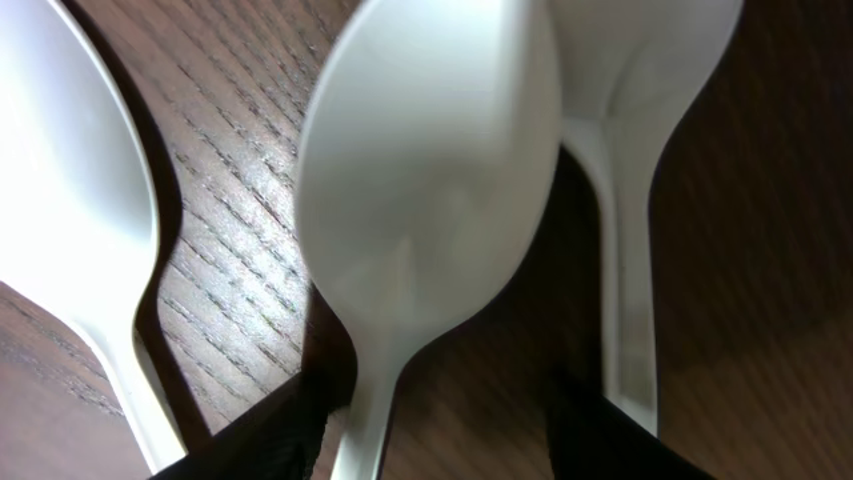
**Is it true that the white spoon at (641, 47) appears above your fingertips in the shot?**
yes

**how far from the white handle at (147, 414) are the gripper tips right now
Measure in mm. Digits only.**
60

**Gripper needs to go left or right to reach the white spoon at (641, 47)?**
right

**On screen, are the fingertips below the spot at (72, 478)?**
no

